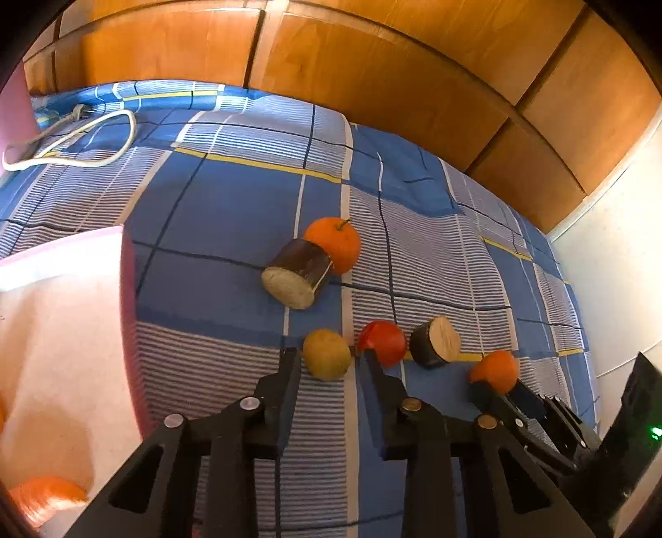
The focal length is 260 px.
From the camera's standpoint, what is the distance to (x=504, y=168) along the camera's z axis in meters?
0.36

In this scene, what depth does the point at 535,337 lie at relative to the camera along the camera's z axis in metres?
0.24

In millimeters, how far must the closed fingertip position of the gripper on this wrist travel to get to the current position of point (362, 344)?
24

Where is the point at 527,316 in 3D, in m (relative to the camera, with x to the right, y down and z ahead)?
(0.252, 0.036, 0.248)

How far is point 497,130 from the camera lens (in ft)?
0.97

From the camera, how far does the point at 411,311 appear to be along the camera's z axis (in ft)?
0.61

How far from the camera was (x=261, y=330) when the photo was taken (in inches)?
5.61

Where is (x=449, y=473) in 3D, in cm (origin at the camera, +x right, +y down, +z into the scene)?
(3.0, 4.7, 4.6)

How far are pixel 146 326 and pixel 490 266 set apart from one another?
0.30 m

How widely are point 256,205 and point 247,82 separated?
9.14 inches

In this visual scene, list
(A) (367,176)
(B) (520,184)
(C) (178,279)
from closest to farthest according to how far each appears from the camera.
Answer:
(C) (178,279) → (A) (367,176) → (B) (520,184)

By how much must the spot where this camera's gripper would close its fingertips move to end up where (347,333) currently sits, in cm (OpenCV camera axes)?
(1.2, -0.6, 3.0)

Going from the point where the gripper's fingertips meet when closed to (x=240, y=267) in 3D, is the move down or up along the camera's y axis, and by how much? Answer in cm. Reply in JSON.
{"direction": "up", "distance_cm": 4.8}

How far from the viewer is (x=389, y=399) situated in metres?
0.08

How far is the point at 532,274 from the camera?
0.994 ft

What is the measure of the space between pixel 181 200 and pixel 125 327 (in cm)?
11.4

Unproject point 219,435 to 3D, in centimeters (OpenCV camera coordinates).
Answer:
(-3.2, 4.3, 6.1)

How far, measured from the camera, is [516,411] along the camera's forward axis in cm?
11.9

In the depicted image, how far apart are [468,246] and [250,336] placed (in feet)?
0.75

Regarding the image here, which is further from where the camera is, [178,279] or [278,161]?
[278,161]

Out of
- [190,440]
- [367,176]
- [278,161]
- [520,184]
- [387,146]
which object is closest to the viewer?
[190,440]

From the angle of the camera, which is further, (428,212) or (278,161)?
(428,212)

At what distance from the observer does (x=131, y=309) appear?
0.11 meters

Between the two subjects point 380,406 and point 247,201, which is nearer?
point 380,406

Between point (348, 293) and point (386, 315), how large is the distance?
3.2 cm

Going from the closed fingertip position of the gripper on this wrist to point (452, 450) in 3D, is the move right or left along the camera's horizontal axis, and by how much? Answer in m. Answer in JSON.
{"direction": "right", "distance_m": 0.040}

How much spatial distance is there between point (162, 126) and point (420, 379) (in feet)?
1.13
